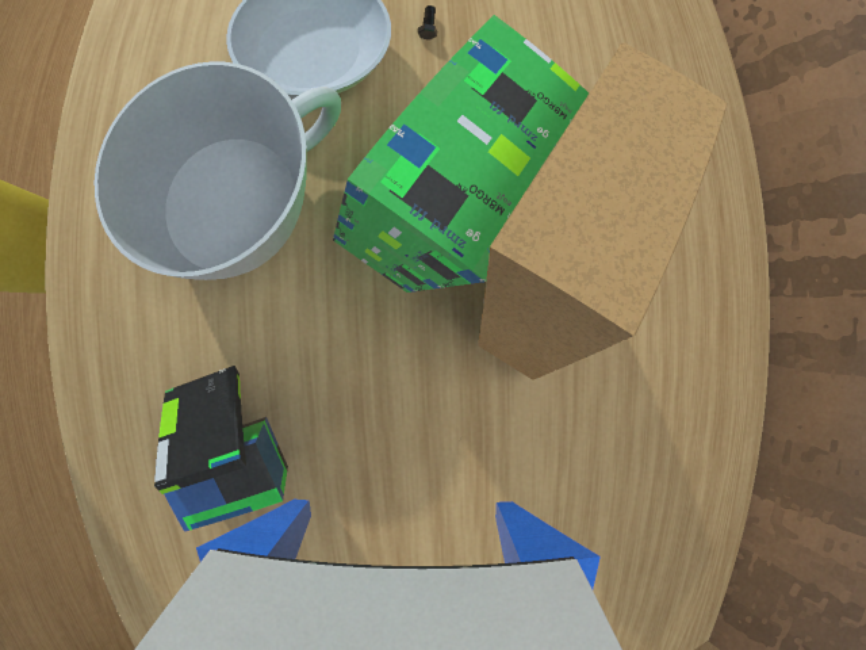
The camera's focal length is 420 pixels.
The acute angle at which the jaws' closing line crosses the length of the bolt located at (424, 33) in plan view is 84 deg.
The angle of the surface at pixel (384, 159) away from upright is 90 deg.
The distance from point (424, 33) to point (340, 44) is 0.059 m.
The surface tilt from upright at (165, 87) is 1 deg.
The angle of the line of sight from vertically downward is 16 deg.
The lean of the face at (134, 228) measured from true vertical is 3 deg.
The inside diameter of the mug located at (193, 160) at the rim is 0.093 m.
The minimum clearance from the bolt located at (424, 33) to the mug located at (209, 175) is 0.105 m.
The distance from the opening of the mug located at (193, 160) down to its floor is 0.078 m.
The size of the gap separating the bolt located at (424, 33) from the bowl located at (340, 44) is 0.030 m.
